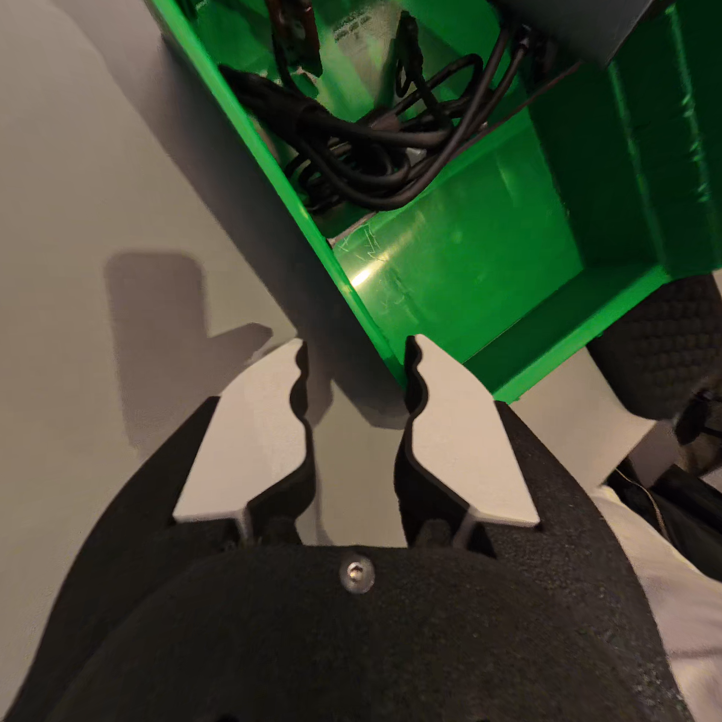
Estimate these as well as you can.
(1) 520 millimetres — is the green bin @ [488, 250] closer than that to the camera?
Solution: yes
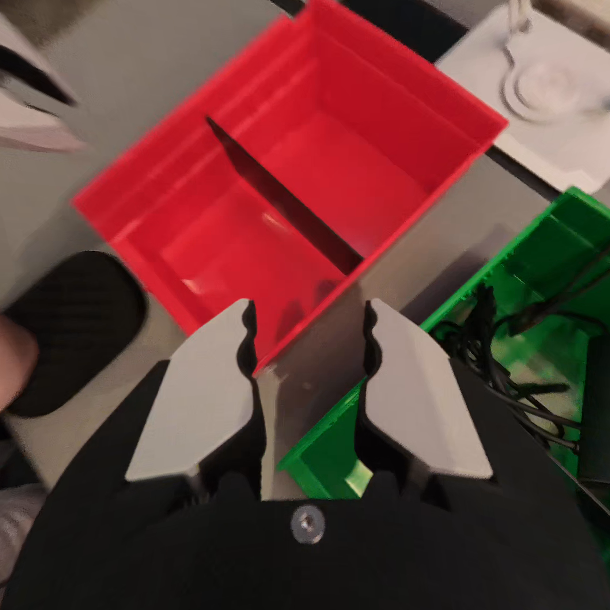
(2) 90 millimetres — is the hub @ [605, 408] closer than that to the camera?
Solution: no
